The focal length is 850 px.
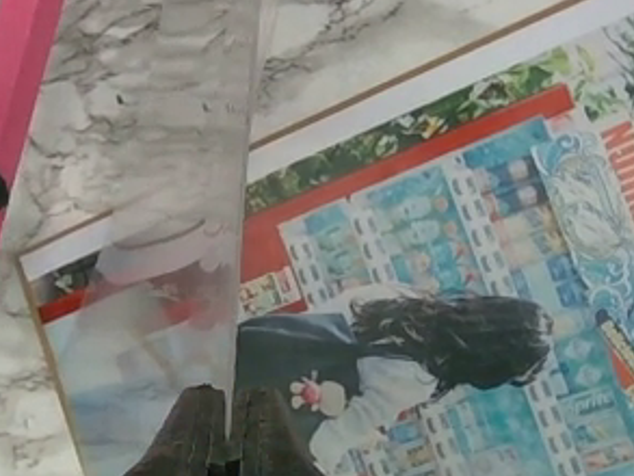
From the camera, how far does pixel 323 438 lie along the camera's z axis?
40.7 centimetres

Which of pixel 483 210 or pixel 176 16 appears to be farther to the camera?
pixel 176 16

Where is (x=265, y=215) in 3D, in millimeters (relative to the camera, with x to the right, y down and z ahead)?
(-26, -11, 420)

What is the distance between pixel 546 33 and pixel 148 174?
0.20m

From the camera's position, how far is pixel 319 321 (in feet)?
1.35

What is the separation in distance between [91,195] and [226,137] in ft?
0.27

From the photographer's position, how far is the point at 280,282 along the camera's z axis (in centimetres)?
41.6

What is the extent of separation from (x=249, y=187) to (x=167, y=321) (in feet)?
0.26

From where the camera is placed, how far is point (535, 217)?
386mm

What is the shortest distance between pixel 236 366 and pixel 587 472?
0.17m

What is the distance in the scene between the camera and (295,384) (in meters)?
0.41

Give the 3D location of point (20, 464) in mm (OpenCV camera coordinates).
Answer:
(-166, 126, 458)

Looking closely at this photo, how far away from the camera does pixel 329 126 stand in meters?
0.41

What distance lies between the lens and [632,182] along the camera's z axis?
377mm

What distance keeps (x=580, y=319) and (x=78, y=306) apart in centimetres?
25.3

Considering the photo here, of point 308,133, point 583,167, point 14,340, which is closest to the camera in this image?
point 583,167

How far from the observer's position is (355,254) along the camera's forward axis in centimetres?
40.7

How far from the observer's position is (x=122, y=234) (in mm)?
442

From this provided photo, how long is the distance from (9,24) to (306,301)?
185 millimetres

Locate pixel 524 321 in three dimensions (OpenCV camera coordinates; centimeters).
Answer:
(9.3, 3.8, 38.5)

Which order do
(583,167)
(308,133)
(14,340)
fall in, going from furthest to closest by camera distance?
(14,340) > (308,133) > (583,167)

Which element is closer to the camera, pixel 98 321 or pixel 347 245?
pixel 347 245
